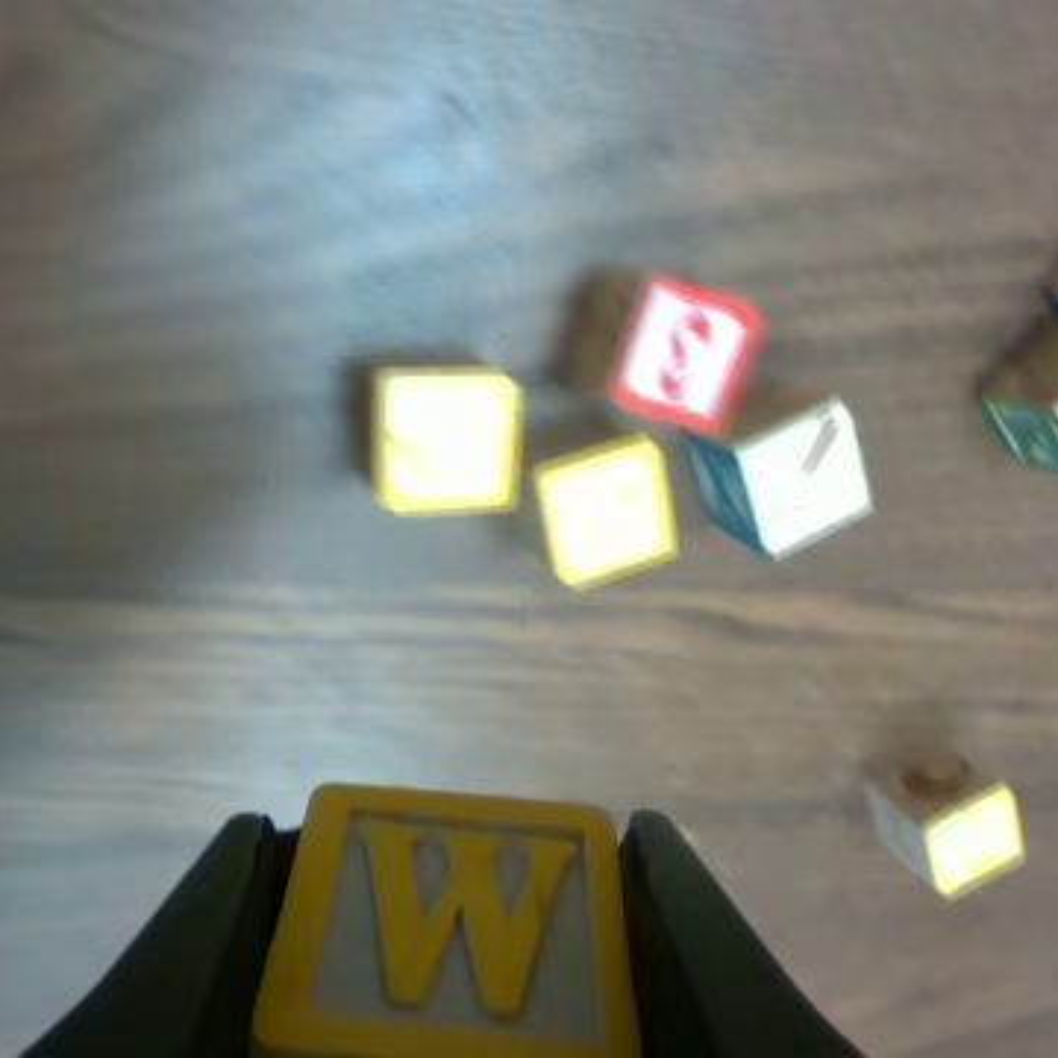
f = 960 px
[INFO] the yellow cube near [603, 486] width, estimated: 3.2 cm
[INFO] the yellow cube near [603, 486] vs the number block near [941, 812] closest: the yellow cube
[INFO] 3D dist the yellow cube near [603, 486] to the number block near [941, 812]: 16.4 cm
